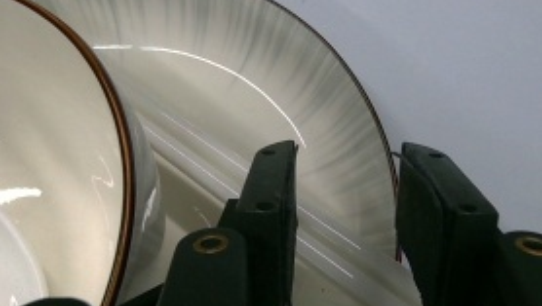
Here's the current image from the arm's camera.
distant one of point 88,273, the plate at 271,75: The plate at 271,75
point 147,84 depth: 0.16m
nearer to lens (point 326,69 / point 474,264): Point 474,264
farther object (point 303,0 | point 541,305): Point 303,0
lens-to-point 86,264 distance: 0.13m
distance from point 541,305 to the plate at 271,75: 0.11m
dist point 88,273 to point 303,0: 0.13m
